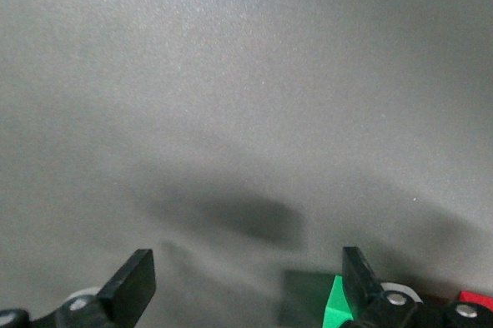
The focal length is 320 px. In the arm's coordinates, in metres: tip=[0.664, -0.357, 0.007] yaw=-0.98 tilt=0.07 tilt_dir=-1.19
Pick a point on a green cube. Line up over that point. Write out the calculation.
Green cube: pixel (336, 303)
Where the gripper would land: (249, 257)
Offset right in the picture ~ 0.042 m
Offset up in the picture ~ -0.014 m
Picture right, in the arm's axes = (cos(yaw), sin(yaw)) = (cos(-0.98), sin(-0.98)) = (0.557, -0.830)
Picture up, in the arm's axes = (-sin(yaw), cos(yaw)) = (0.830, 0.557)
Move = offset right * picture right + offset up * picture up = 0.042 * (0.557, -0.830) + (-0.014) * (0.830, 0.557) = (0.012, -0.043) m
Goal = tip + move = (0.664, -0.357) + (0.012, -0.043) = (0.676, -0.400) m
Length of the move = sqrt(0.012**2 + (-0.043)**2) = 0.045 m
Lined up to begin with (within 0.02 m)? 0.045 >= 0.02, so no
